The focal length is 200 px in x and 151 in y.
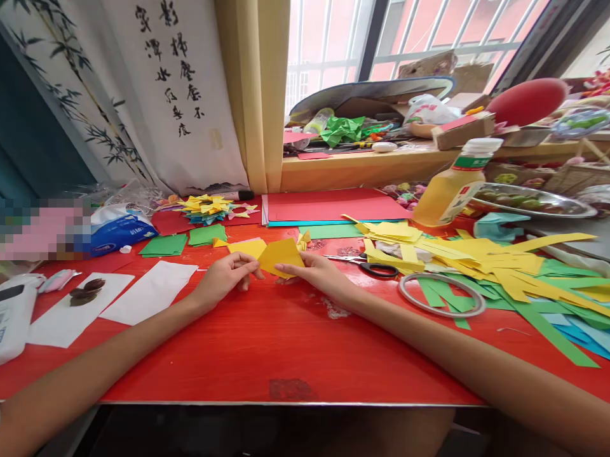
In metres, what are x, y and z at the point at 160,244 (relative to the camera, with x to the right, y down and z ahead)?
(-0.308, 0.045, 0.373)

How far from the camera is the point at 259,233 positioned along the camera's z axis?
43.7 centimetres

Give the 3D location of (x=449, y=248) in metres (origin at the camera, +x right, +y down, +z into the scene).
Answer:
(0.229, 0.045, 0.398)

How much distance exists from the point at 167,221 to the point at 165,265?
190 mm

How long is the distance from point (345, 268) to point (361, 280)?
0.115ft

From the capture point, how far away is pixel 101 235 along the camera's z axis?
1.025 ft

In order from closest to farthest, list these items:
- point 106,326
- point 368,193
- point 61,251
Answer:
point 106,326, point 61,251, point 368,193

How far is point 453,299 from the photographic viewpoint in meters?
0.322

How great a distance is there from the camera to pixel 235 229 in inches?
17.45

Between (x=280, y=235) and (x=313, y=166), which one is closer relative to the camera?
(x=280, y=235)

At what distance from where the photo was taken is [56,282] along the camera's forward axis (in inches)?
9.73

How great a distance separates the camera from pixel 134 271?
11.85 inches

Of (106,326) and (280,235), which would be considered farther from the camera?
(280,235)

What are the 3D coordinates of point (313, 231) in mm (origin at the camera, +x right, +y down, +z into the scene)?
(15, 8, 455)

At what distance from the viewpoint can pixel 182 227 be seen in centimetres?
43.1

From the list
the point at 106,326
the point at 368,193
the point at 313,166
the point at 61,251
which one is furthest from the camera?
the point at 368,193

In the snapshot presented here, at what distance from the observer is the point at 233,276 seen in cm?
24.9

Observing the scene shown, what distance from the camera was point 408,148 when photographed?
2.058 feet

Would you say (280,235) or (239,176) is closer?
(280,235)

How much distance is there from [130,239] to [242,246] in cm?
24.3

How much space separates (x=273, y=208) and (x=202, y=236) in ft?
0.686

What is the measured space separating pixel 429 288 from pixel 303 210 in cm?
31.1

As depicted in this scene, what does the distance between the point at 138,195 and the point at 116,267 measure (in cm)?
30.6
